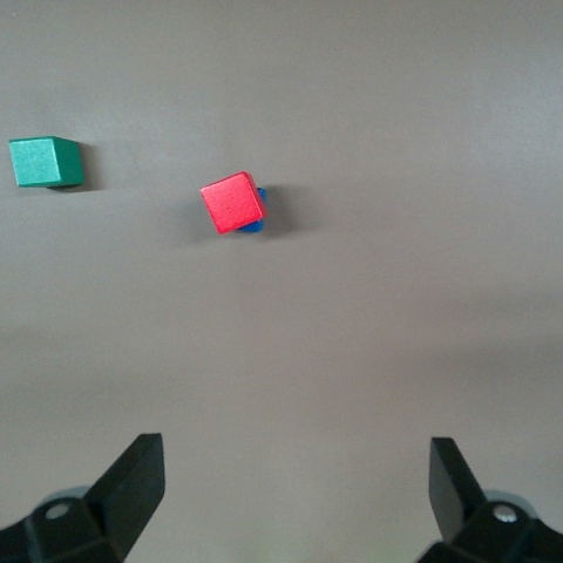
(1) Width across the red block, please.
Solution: ~51 mm
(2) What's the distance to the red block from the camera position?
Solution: ~453 mm
